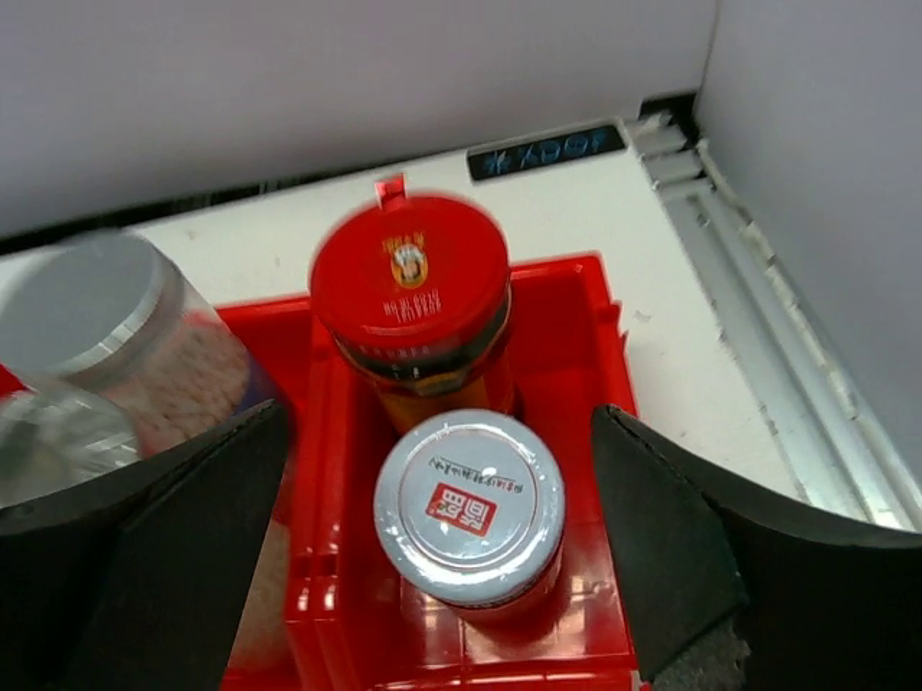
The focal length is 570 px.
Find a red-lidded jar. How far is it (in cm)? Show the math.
Location: (411, 294)
Edges: (320, 318), (509, 285)
Size in the image = √((509 − 320)² + (318 − 285)²) = 192 px
True size ≈ 5.9 cm
Distance from the camera = focal length × true size ÷ size in the image = 570 × 5.9 ÷ 192 = 17.5 cm
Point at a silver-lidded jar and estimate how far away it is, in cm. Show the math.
Location: (468, 493)
Edges: (375, 516), (564, 516)
Size in the image = 564 − 375 = 189 px
True size ≈ 5.9 cm
Distance from the camera = focal length × true size ÷ size in the image = 570 × 5.9 ÷ 189 = 17.8 cm
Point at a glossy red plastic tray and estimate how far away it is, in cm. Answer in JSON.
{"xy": [363, 629], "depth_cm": 20.5}
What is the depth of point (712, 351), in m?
0.297
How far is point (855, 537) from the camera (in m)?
0.063
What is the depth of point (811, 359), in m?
0.314
